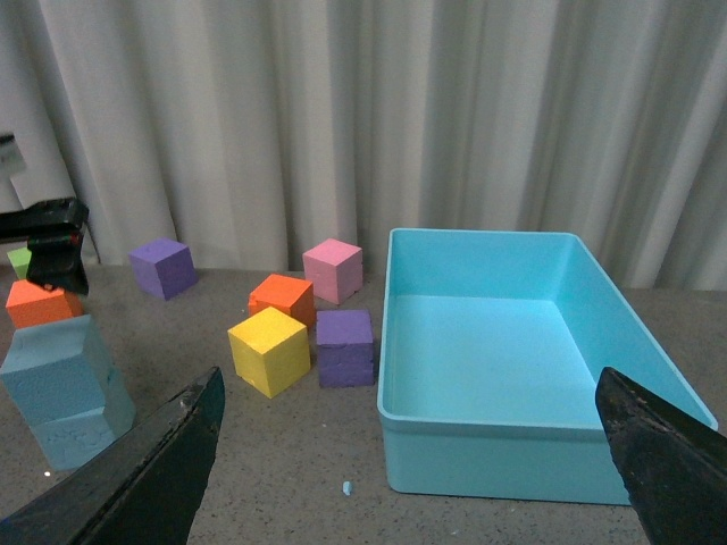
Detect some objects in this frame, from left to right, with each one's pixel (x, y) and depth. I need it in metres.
- orange cube: [27, 304], 0.536 m
- light blue cube: [51, 371], 0.352 m
- light blue cube: [68, 443], 0.389 m
- purple cube: [163, 268], 0.632 m
- gray curtain: [244, 133], 0.615 m
- yellow cube: [270, 349], 0.449 m
- orange cube: [293, 296], 0.532 m
- pink cube: [334, 267], 0.611 m
- purple cube: [344, 340], 0.461 m
- light blue plastic bin: [496, 345], 0.545 m

